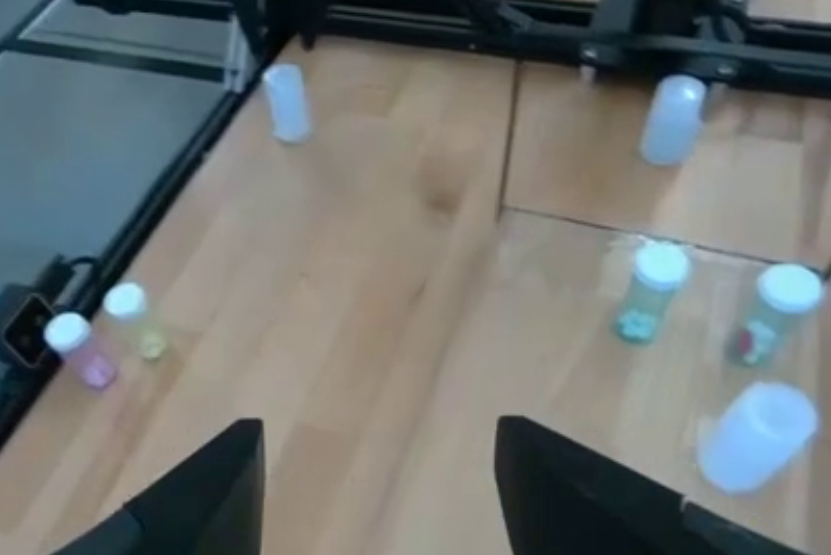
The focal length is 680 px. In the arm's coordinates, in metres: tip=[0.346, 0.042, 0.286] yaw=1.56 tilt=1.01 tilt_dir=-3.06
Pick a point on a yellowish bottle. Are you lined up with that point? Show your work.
Yellowish bottle: at (125, 300)
Where the gripper would land, going straight down: below the image
Error right in the image ≈ -0.180 m
Error up in the image ≈ 0.235 m
Image right, in the arm's axes = (cos(yaw), sin(yaw)) = (cos(1.56), sin(1.56)) = (0.011, 1.000)
Image up, in the arm's axes = (-sin(yaw), cos(yaw)) = (-1.000, 0.011)
Move = error right × image right + error up × image up = -0.180 × (0.011, 1.000) + 0.235 × (-1.000, 0.011) = (-0.237, -0.177) m
New position = tip + move = (0.346, 0.042) + (-0.237, -0.177) = (0.109, -0.135) m
Distance to move = √((-0.237)² + (-0.177)²) = 0.296 m
Lined up (within 0.02 m)? 0.296 ≥ 0.02, so no
